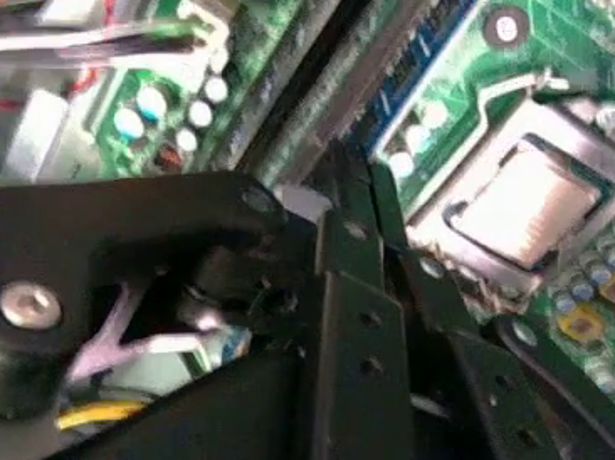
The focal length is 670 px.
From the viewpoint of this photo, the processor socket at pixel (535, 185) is 0.190 meters away.
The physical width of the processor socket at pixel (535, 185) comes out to 0.055 meters.
